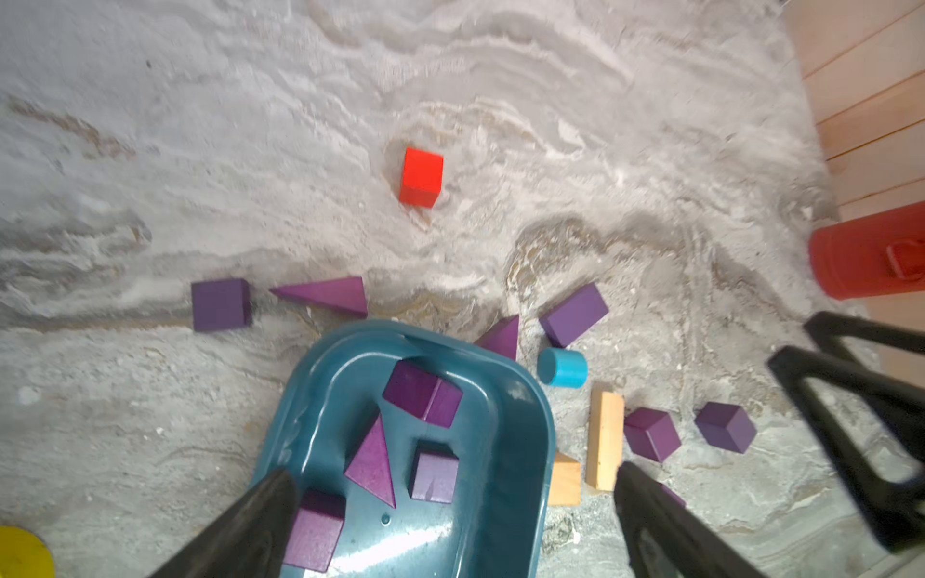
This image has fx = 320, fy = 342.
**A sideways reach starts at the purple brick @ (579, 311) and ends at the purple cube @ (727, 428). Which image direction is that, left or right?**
Right.

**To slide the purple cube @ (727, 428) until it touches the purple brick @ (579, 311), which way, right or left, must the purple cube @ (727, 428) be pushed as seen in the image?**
Left.

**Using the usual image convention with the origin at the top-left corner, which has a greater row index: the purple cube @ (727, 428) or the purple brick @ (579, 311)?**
The purple cube.

